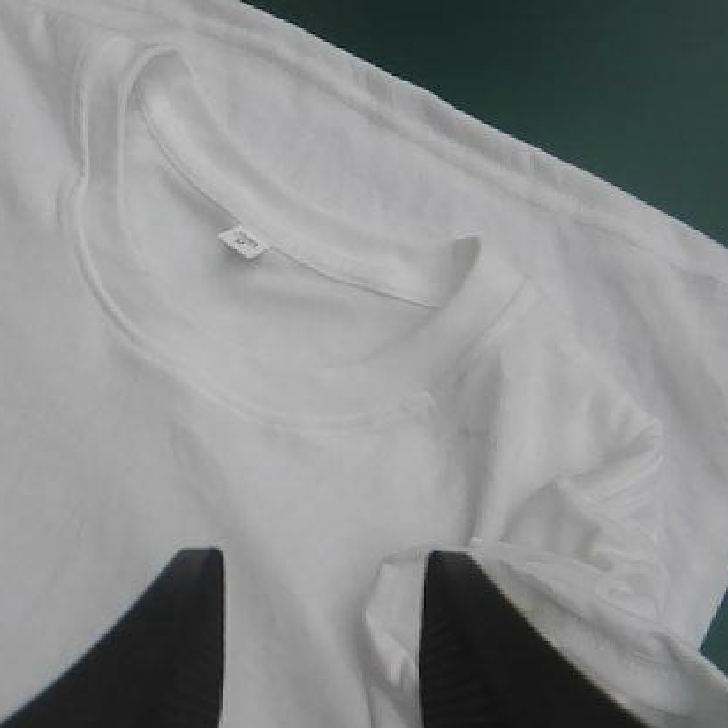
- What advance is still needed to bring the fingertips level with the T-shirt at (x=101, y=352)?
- 20.4 cm
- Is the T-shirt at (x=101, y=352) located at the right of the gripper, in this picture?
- no
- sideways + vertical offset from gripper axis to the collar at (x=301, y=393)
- 0.6 cm left / 4.2 cm down
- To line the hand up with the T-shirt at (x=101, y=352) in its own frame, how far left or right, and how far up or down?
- 8.0 cm left / 3.1 cm down
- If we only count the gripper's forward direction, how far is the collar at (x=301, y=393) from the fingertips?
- 19.1 cm
